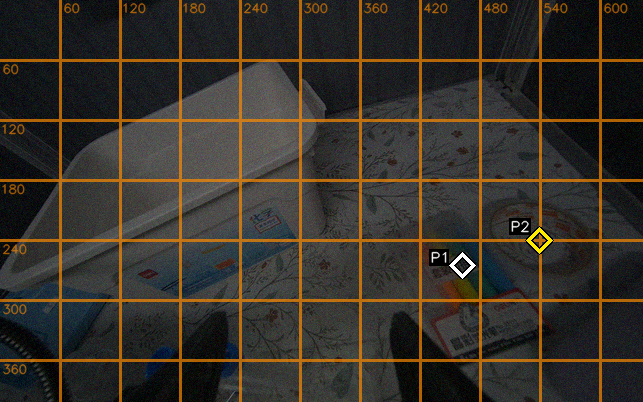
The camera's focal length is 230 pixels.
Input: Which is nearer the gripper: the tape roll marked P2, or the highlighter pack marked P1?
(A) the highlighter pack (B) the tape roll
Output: A
